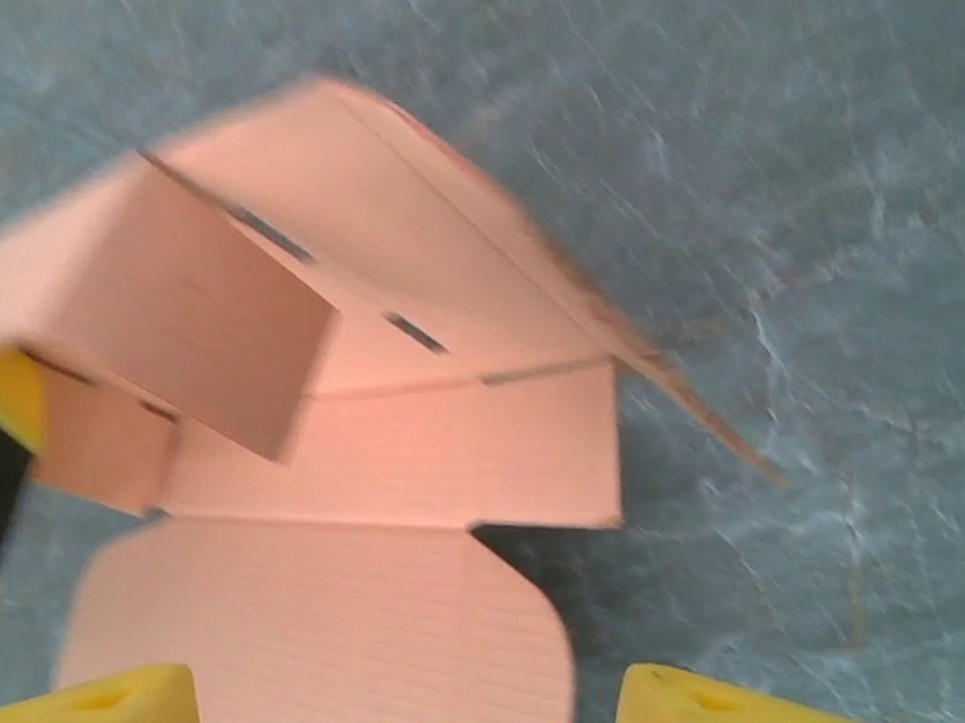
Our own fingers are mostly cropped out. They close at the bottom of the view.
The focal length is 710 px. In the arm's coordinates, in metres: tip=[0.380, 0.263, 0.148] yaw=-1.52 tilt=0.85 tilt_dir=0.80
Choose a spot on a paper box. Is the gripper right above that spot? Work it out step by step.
Paper box: pixel (384, 673)
Spot straight below the gripper: (695, 607)
Error right in the picture ~ -0.062 m
Error up in the picture ~ -0.016 m
Picture right, in the arm's axes = (cos(yaw), sin(yaw)) = (cos(-1.52), sin(-1.52)) = (0.051, -0.999)
Picture up, in the arm's axes = (-sin(yaw), cos(yaw)) = (0.999, 0.051)
Move = error right * picture right + error up * picture up = -0.062 * (0.051, -0.999) + (-0.016) * (0.999, 0.051) = (-0.019, 0.061) m
New position = tip + move = (0.380, 0.263) + (-0.019, 0.061) = (0.361, 0.324) m
Distance to move = sqrt((-0.019)**2 + 0.061**2) = 0.064 m
Lined up (within 0.02 m)? 0.064 >= 0.02, so no
